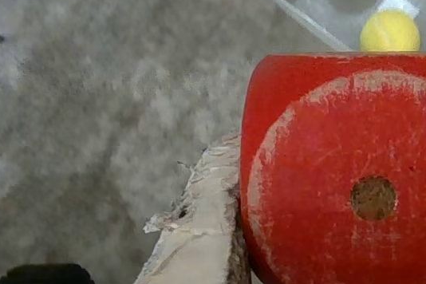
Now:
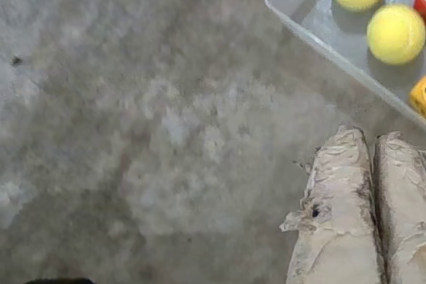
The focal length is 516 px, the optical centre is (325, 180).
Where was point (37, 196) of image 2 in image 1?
[24, 179]
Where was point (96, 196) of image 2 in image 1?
[84, 180]
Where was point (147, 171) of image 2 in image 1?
[137, 155]
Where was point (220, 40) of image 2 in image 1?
[211, 19]
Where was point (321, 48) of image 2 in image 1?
[314, 29]
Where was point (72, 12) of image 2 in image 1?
out of view
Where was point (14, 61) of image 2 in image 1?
out of view
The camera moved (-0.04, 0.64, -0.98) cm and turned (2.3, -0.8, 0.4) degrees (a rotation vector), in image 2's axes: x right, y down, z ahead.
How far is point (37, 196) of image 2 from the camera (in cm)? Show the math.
Match in image 1: (24, 179)
Lens distortion: small
Corrected for the turn = (24, 179) rotated by (-2.3, 0.8, -0.4) degrees = (33, 202)
Parallax in y = 202 - 196 = 6 px, too small to triangulate
Depth by eye ≈ 62.9 cm
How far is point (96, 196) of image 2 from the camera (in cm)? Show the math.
Match in image 1: (84, 180)
Lens distortion: small
Corrected for the turn = (84, 180) rotated by (-2.3, 0.8, -0.4) degrees = (93, 202)
Parallax in y = 202 - 196 = 6 px, too small to triangulate
Depth by eye ≈ 62.3 cm
